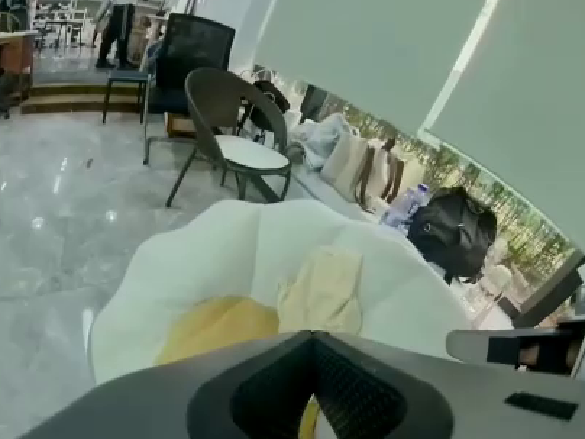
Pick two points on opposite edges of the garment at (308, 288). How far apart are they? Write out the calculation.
Real size: about 18.9 cm
Edge pixels: (281, 288), (358, 290)
Size in the image = sqrt((358 - 281)^2 + (290 - 288)^2) = 77 px
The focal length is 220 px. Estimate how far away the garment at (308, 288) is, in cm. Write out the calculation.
Depth = focal length * real size / size in the image = 220 * 18.9 / 77 = 54.0 cm
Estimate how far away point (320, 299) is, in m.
0.482
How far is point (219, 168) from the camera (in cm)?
147.0
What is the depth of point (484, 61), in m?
0.569
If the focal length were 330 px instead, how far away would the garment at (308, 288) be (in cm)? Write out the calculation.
Depth = focal length * real size / size in the image = 330 * 18.9 / 77 = 81.0 cm
